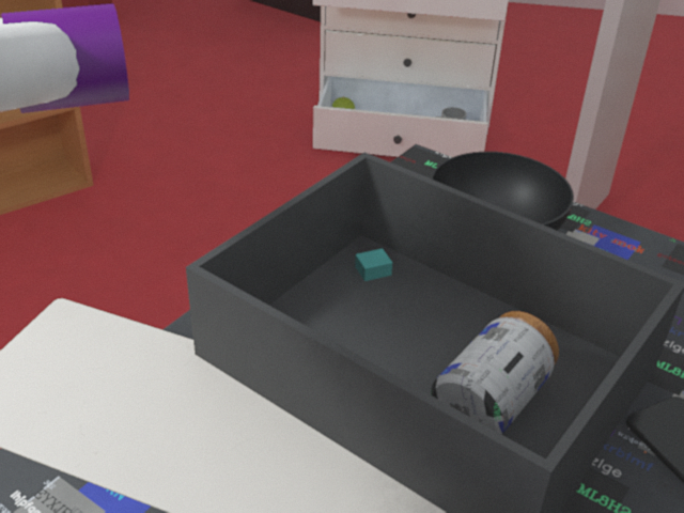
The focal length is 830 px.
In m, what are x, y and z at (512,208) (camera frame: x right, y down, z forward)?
(0.231, -0.065, 1.132)

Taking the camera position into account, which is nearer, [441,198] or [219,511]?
[219,511]

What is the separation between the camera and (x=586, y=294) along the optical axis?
2.969 feet

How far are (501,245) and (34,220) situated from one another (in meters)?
1.66

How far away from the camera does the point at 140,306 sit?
1992 millimetres

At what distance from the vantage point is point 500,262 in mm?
959

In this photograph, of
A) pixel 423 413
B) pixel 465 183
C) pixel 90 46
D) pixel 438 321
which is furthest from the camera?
pixel 465 183

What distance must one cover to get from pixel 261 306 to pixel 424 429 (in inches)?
7.58

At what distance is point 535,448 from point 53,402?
481 millimetres

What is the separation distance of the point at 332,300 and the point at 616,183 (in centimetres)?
176.4

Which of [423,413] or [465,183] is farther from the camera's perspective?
[465,183]

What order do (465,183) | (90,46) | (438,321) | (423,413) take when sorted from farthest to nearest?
(465,183), (438,321), (423,413), (90,46)

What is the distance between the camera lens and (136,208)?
7.609ft

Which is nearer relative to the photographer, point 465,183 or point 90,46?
point 90,46

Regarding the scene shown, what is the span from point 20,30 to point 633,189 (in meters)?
2.18

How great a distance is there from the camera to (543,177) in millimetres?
1111

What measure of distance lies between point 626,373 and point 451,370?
0.16 metres

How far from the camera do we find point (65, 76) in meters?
0.62

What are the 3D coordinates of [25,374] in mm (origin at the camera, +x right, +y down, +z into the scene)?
(-331, 123, 871)

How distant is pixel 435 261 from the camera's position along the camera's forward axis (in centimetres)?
102.2

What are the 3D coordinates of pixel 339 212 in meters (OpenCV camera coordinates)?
(-0.003, -0.054, 1.013)

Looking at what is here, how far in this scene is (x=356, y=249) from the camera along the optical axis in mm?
1058

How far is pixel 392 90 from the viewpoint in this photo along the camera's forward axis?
9.046 ft
